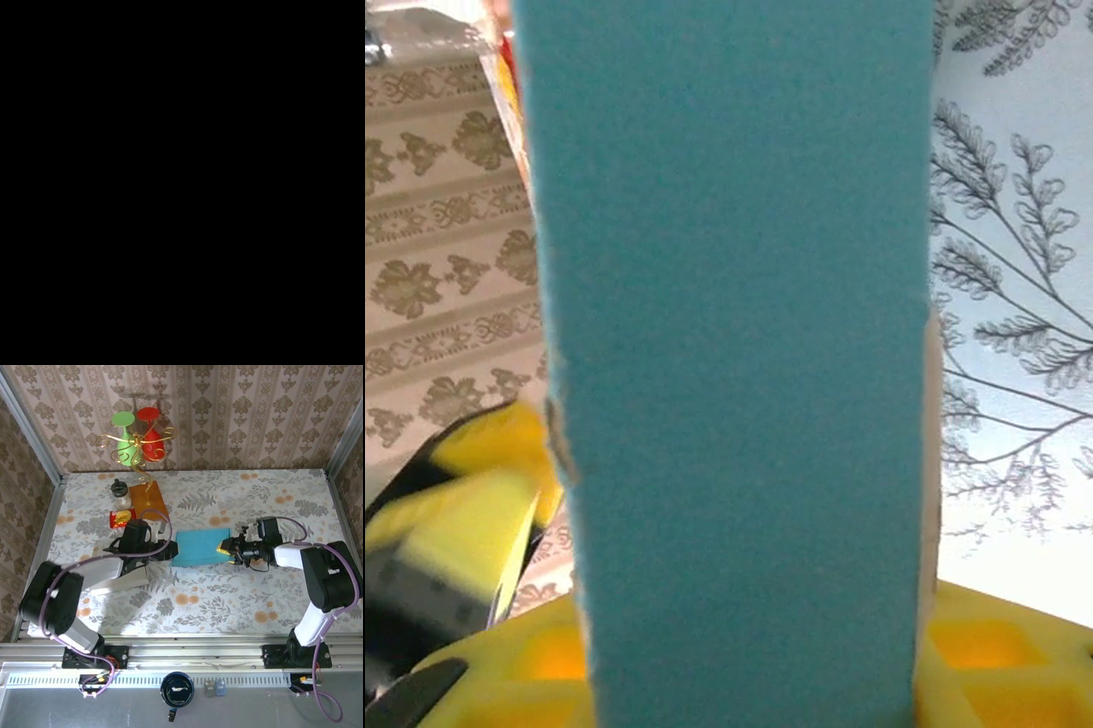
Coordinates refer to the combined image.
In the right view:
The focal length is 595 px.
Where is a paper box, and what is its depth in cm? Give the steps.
Location: (739, 349)
Opposite edges: (550, 368), (940, 357)
Span in the image = sqrt((940 - 550)^2 + (368 - 357)^2) = 390 px
True span: about 3.3 cm
Distance from the camera = focal length * true span / span in the image = 595 * 3.3 / 390 = 5.0 cm
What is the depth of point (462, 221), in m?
0.692
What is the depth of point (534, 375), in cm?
73.5
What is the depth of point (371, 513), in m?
0.231
